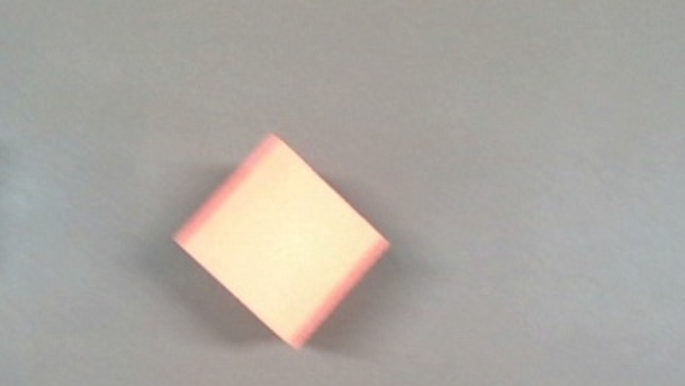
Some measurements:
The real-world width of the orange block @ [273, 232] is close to seven centimetres.
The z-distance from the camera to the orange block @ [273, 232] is thirty-one centimetres.
